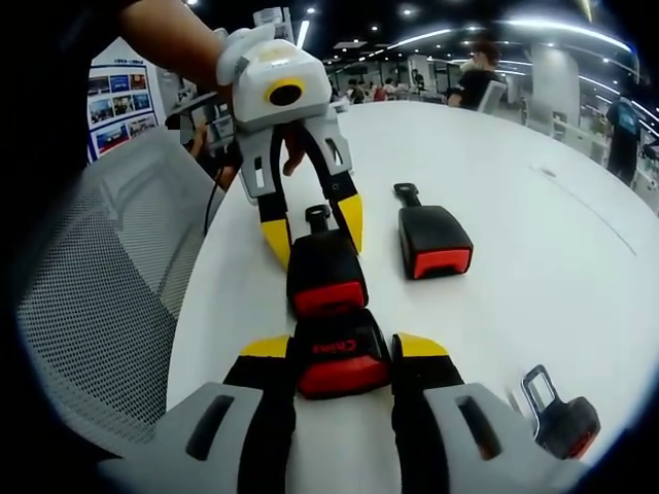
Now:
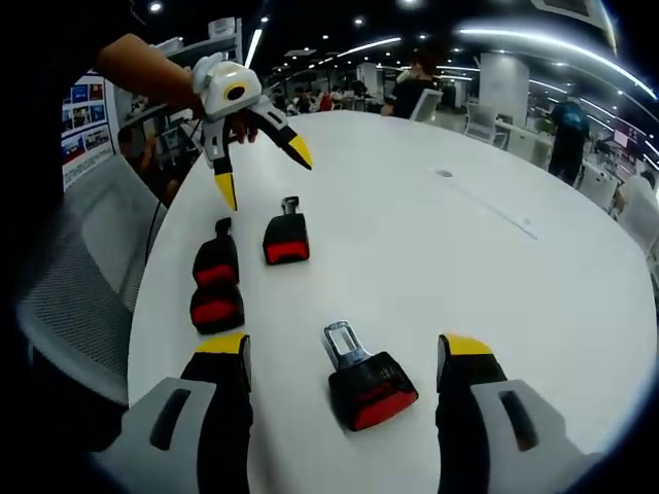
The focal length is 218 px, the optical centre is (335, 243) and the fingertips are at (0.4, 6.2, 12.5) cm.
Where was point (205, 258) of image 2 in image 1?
[307, 271]
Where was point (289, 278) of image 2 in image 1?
[442, 300]
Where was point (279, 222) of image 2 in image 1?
[418, 218]
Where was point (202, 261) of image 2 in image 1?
[303, 277]
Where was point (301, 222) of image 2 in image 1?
[449, 219]
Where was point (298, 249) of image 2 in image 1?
[459, 259]
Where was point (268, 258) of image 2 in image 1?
[410, 271]
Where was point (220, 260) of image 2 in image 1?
[339, 275]
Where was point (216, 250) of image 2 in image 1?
[325, 256]
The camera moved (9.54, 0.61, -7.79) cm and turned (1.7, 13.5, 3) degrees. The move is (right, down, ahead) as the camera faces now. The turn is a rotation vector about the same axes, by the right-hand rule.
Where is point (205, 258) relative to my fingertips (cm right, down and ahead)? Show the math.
In image 1: (307, 271)
Lens distortion: too large to triangulate
Depth by eye ≈ 21.2 cm
Right of the camera ≈ -14.6 cm
Down from the camera ≈ 1.7 cm
Offset = (right, down, depth) - fingertips = (-14.6, 1.7, 21.2) - (0.4, 6.2, 12.5) = (-15.0, -4.5, 8.7) cm
If I closed now, would that point be between the fingertips? no
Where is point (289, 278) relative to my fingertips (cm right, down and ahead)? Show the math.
In image 1: (442, 300)
Lens distortion: too large to triangulate
Depth by eye ≈ 22.7 cm
Right of the camera = (x - centre x) * depth / focal length = (289 - 335) * 22.7 / 218 = -4.8 cm
Down from the camera = (y - centre y) * depth / focal length = (278 - 243) * 22.7 / 218 = 3.6 cm
Offset = (right, down, depth) - fingertips = (-4.8, 3.6, 22.7) - (0.4, 6.2, 12.5) = (-5.2, -2.6, 10.2) cm
If I closed now, would that point be between the fingertips? no
